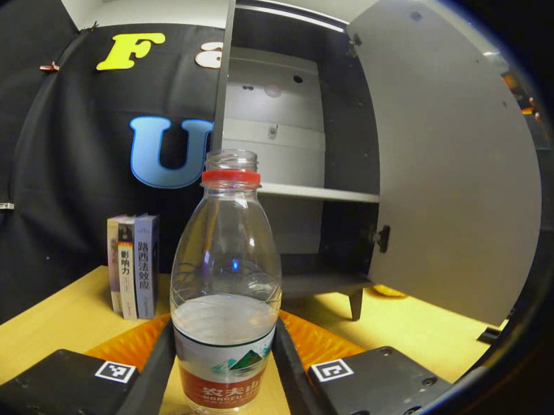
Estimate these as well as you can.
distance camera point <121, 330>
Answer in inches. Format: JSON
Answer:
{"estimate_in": 12.6}
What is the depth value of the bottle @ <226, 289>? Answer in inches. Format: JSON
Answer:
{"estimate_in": 3.6}
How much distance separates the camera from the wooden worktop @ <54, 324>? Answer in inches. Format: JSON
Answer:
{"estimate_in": 9.0}
